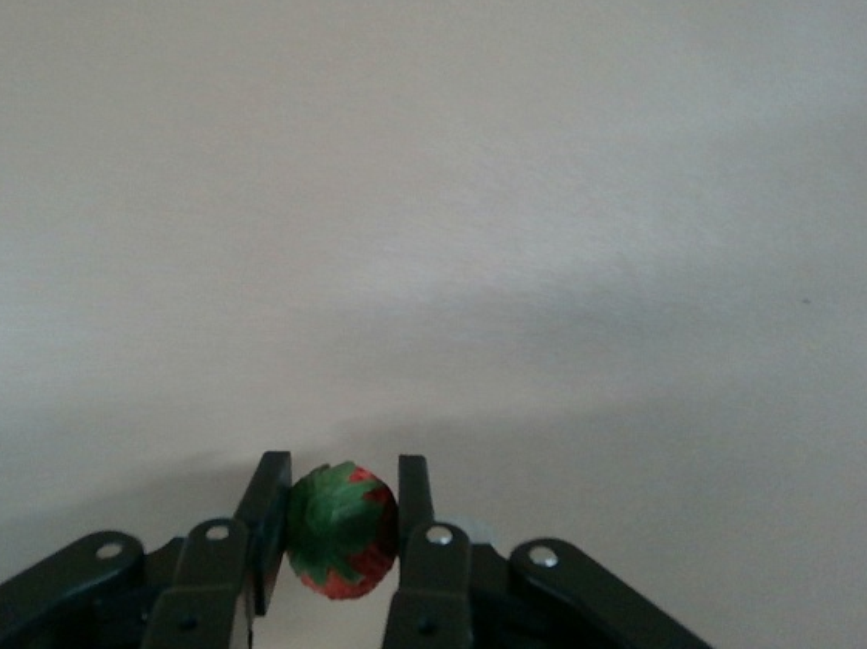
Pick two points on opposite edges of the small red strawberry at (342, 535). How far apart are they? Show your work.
Actual size ≈ 3.1 cm
Opposite edges: (342, 464), (342, 600)
Size in the image = 600 − 464 = 136 px
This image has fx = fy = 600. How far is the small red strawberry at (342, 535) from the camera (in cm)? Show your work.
Depth = focal length × actual size / size in the image = 600 × 3.1 / 136 = 13.7 cm
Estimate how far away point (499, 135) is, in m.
0.245
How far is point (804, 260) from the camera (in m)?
0.268
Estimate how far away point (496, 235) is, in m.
0.240
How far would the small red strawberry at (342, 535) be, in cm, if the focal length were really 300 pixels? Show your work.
Depth = focal length × actual size / size in the image = 300 × 3.1 / 136 = 6.8 cm
